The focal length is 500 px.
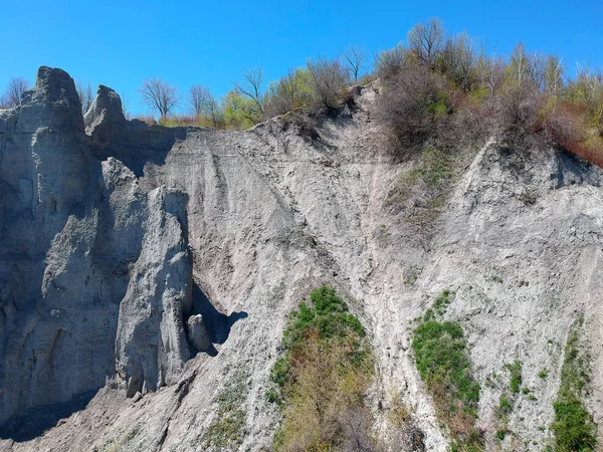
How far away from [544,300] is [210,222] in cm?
1328

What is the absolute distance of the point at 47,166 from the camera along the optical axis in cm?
1919

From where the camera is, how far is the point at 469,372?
1504 centimetres

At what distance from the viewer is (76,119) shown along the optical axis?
66.4 feet

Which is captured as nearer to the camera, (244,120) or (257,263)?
(257,263)

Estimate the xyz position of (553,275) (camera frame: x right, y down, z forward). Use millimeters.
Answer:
(8203, 1621, 16391)

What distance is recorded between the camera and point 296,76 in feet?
105

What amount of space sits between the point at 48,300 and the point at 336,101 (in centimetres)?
1745

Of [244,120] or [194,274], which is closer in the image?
[194,274]

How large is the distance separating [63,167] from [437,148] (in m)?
15.9

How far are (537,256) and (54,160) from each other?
17945 mm

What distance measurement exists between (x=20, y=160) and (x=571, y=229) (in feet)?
67.4

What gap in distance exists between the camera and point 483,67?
93.1 ft

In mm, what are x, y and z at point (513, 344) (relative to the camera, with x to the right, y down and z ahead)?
(6440, 3595, 15312)

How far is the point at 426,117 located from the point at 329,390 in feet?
48.1

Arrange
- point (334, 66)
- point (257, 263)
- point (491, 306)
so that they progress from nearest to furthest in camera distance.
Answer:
point (491, 306)
point (257, 263)
point (334, 66)

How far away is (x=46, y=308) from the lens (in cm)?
1764

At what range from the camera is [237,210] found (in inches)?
866

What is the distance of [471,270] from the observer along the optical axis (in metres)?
17.7

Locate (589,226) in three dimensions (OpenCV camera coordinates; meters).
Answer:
(9.79, 0.02, 17.11)

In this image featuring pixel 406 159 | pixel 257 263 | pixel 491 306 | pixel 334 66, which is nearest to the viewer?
pixel 491 306

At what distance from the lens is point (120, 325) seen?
57.4 ft

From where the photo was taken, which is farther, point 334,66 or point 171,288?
point 334,66
